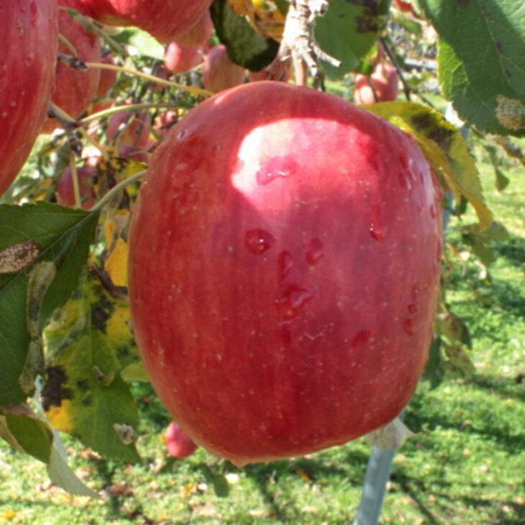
Prompt: Which is the far one, the green leaf near [88, 379] or the large red apple near [283, 271]?
[1] the green leaf
[2] the large red apple
Response: 1

Prompt: Who is nearer to the camera, the apple stem near [152, 79] or the water droplet on apple near [276, 169]?
[1] the water droplet on apple
[2] the apple stem
Response: 1

Prompt: How far is the point at [248, 162] from where the picture was taken?
[1] 85mm
[2] 152mm
[3] 270mm
Response: 3

Prompt: What's the camera's distance to the yellow leaf near [440, 149]?
[1] 308mm
[2] 662mm
Response: 1

Prompt: Give me the depth of the point at [323, 160].
[1] 699mm
[2] 434mm
[3] 270mm
Response: 3

Prompt: the camera and the point at [385, 211] less than 400mm apart?
[1] Yes
[2] No
Response: 1

